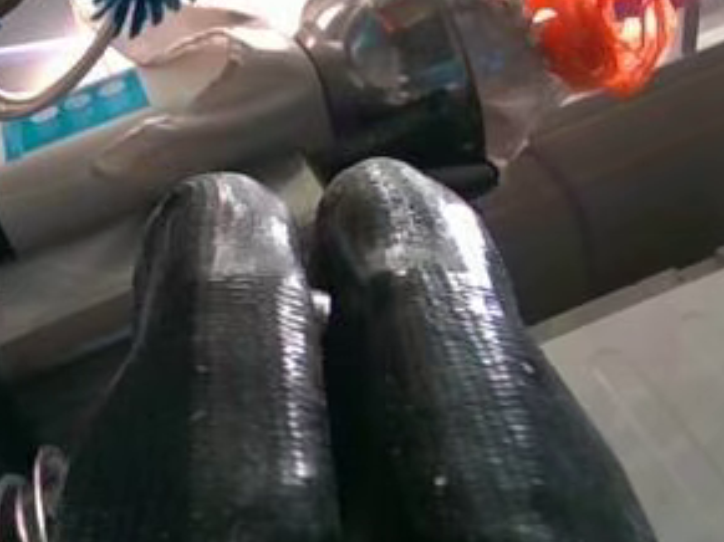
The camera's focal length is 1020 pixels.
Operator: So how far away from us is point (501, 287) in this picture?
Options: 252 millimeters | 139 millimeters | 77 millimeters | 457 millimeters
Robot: 77 millimeters
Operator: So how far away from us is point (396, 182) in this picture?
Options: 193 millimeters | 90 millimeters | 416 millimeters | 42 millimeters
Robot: 90 millimeters
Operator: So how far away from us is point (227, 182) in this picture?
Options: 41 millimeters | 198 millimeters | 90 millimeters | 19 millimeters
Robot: 90 millimeters
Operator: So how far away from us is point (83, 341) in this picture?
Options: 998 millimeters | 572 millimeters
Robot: 572 millimeters
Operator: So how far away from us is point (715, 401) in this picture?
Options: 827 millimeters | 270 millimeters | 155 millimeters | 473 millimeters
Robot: 827 millimeters
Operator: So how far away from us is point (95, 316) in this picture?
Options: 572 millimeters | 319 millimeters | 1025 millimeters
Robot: 572 millimeters
